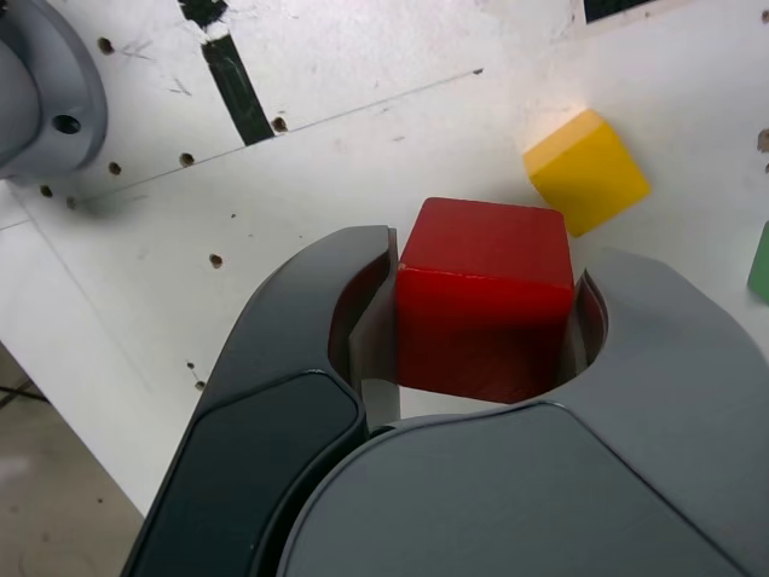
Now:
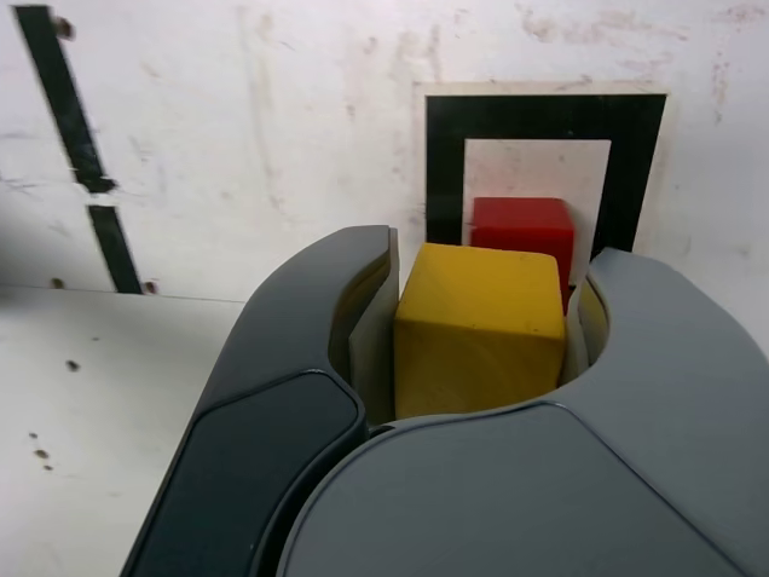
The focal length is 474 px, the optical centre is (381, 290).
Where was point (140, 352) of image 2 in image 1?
[280, 215]
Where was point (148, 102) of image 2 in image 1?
out of view
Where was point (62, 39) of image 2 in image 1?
out of view
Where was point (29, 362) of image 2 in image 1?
[173, 272]
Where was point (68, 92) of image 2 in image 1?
out of view
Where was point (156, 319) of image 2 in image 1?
[291, 164]
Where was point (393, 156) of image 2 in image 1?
out of view
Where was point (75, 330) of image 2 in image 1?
[211, 213]
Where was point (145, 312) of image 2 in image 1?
[278, 159]
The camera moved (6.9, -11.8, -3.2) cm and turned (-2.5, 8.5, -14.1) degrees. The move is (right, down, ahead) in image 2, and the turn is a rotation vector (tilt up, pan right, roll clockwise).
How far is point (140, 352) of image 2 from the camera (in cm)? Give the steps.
Match in image 1: (280, 215)
Lens distortion: small
Without the rotation = (280, 215) rotated by (2.5, -8.5, 14.1) degrees = (228, 158)
Parallax in y = 158 - 352 = -194 px
Pixels from centre = 158 - 290 = -132 px
Depth = (focal length * move down - pixels from centre * move ahead) / parallax = (474 * (-11.8) - (-132) * (-3.2)) / (-194) = (-5593.2 - 422.4) / (-194) = -6015.6 / (-194) = 31.0 cm
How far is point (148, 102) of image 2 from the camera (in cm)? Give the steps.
Match in image 1: out of view, so can't triangulate
Depth by eye: about 22.7 cm
